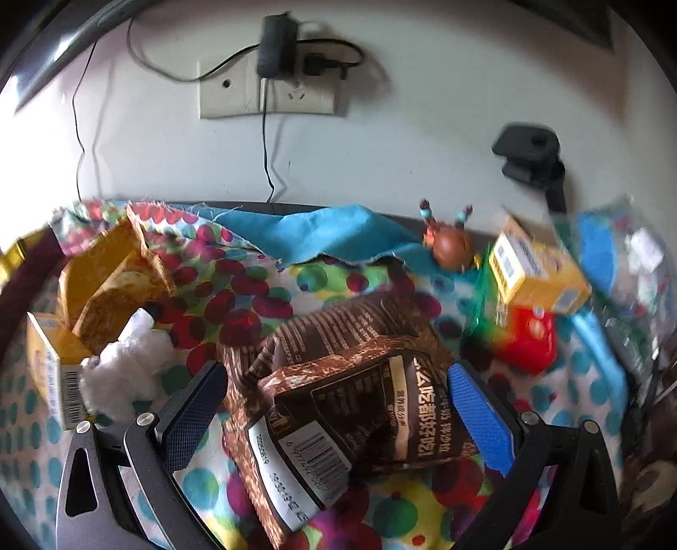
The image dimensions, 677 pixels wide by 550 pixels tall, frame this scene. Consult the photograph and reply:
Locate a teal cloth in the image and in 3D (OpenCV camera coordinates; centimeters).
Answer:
(321, 236), at (-1.4, -4.3, 22.6)

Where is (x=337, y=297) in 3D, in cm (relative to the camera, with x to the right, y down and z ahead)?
(0.0, 0.9, 20.1)

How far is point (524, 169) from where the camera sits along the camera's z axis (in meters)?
0.220

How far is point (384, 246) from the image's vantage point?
0.231 meters

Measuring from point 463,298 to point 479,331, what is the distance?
6.2cm

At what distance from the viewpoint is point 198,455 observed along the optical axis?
0.341 ft

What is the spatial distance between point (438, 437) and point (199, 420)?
96 millimetres

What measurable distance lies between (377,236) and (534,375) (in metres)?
0.178

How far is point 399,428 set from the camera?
0.314ft

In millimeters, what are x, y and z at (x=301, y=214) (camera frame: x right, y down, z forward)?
(-36, -72, 256)

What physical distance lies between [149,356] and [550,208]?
41.0cm

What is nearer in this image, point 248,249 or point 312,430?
point 312,430

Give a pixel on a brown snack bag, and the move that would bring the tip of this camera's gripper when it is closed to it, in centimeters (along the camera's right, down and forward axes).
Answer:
(351,406), offset (0.5, 1.2, -3.1)

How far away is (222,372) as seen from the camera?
0.100m

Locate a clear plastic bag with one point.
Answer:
(630,275)

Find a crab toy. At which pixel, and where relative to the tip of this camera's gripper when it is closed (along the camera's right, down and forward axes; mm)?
[450, 245], offset (101, -74, 91)

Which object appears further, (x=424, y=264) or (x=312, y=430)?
(x=424, y=264)

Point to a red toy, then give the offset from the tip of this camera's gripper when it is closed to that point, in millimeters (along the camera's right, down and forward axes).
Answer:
[529,342], offset (130, 2, 11)

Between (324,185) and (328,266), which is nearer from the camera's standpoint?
(328,266)

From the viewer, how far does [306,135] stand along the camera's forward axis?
268 millimetres

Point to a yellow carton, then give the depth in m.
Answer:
(538, 271), 0.147 m

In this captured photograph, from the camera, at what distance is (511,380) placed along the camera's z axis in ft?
0.489

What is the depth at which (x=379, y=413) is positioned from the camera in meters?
0.101
